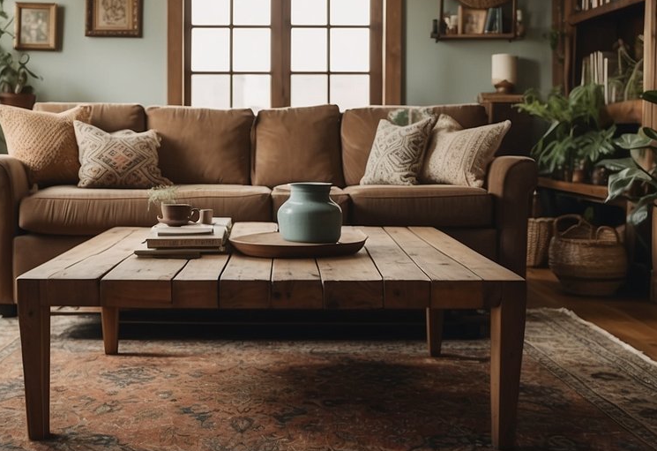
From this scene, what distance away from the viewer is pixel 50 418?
1.97m

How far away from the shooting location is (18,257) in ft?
10.2

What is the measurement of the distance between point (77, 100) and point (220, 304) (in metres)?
4.15

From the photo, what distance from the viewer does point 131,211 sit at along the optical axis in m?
3.21

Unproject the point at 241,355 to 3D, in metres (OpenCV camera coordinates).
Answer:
(-0.30, 0.45, 2.67)

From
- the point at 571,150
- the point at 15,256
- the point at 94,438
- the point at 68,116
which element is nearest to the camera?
the point at 94,438

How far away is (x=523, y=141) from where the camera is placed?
5344 millimetres

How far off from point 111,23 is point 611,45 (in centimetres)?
344

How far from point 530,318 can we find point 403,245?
1.16 meters

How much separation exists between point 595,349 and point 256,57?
11.8ft

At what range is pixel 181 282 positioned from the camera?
5.89ft

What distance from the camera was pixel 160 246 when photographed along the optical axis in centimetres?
213

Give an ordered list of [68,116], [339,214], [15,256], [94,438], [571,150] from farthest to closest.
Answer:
1. [571,150]
2. [68,116]
3. [15,256]
4. [339,214]
5. [94,438]

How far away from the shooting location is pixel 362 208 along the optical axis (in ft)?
11.2

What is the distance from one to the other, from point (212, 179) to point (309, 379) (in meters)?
1.78

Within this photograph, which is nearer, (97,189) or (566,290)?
(97,189)

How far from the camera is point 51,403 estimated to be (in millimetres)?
2096

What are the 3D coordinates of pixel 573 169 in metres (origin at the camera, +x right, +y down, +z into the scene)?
(1.46, -0.34, 4.81)

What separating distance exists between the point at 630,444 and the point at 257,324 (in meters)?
1.59

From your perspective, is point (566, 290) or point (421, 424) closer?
point (421, 424)

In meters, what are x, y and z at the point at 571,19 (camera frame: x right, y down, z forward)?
(1.62, -1.38, 5.34)

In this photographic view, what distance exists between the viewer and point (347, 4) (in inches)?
223

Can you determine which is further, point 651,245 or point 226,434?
point 651,245
